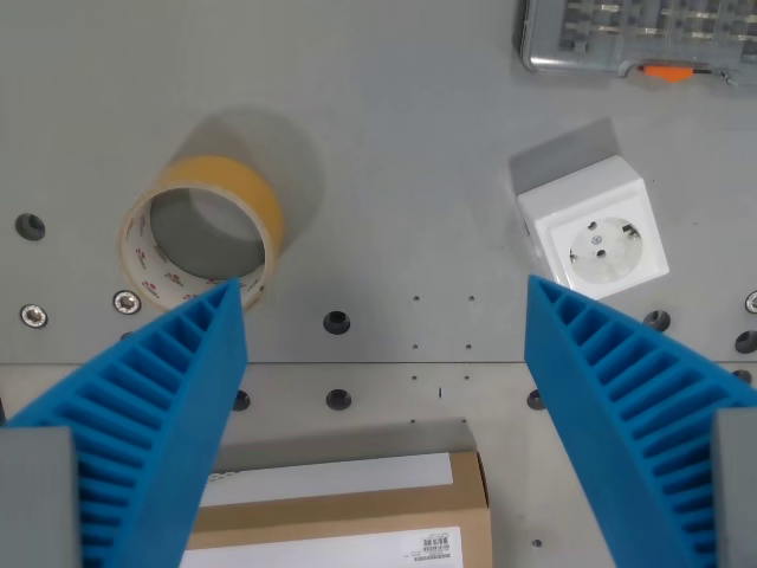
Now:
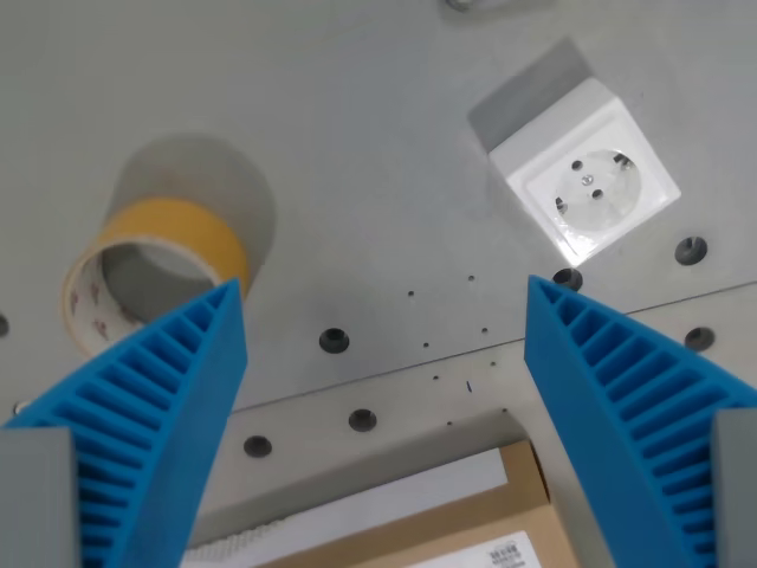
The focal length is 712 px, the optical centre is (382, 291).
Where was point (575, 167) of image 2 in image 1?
[590, 226]
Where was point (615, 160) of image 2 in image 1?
[623, 229]
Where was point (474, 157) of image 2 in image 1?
[504, 196]
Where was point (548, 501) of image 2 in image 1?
[486, 504]
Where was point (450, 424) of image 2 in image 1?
[413, 422]
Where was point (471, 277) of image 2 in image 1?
[471, 297]
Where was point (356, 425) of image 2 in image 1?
[331, 403]
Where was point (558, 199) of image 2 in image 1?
[571, 249]
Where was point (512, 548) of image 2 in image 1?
[444, 540]
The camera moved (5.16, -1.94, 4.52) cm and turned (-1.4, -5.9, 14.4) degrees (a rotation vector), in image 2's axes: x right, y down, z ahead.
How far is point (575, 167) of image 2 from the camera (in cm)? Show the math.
Same point in image 1: (590, 226)
Lens distortion: small
Without the rotation = (590, 226) rotated by (1.4, 5.9, -14.4) degrees = (646, 145)
Disparity in x = 646 - 575 = 71 px
Pixels from centre = 646 - 382 = 264 px
Depth = (focal length · move right - pixels from centre · move ahead) / disparity = (712 · 5.16 - 264 · 4.52) / 71 = (3673.92 - 1193.28) / 71 = 2480.64 / 71 = 34.9 cm
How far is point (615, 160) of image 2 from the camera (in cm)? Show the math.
Same point in image 1: (623, 229)
Lens distortion: small
Without the rotation = (623, 229) rotated by (1.4, 5.9, -14.4) degrees = (682, 139)
Disparity in x = 682 - 615 = 67 px
Pixels from centre = 682 - 382 = 300 px
Depth = (focal length · move right - pixels from centre · move ahead) / disparity = (712 · 5.16 - 300 · 4.52) / 67 = (3673.92 - 1356) / 67 = 2317.92 / 67 = 34.6 cm
